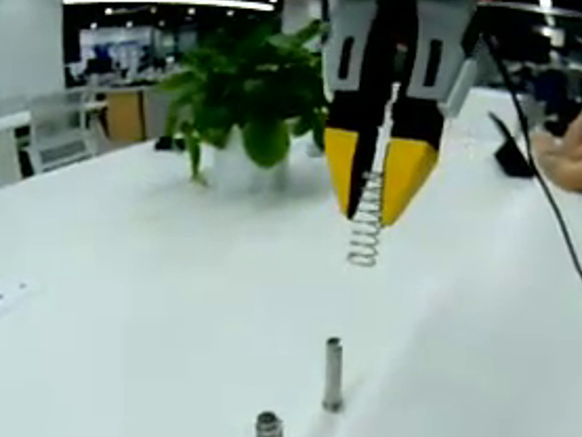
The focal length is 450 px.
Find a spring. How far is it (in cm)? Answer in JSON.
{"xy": [366, 223], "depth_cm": 24.3}
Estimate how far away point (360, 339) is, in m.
0.394
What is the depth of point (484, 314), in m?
0.432
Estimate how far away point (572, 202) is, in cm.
78.9
